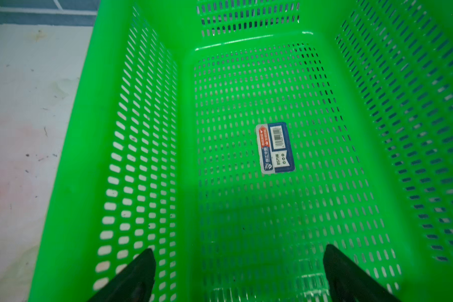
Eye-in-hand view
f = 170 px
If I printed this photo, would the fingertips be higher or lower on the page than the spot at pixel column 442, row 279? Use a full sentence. In the photo, the fingertips appear higher than the spot at pixel column 442, row 279.
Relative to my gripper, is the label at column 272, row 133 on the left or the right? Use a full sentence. With the gripper as reference, the label at column 272, row 133 sits to the right.
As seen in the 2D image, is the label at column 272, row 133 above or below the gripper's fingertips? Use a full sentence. In the 2D image, the label at column 272, row 133 is above the gripper's fingertips.
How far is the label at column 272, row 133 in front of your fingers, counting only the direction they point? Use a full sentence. To be level with the label at column 272, row 133, the gripper must still advance 128 millimetres.
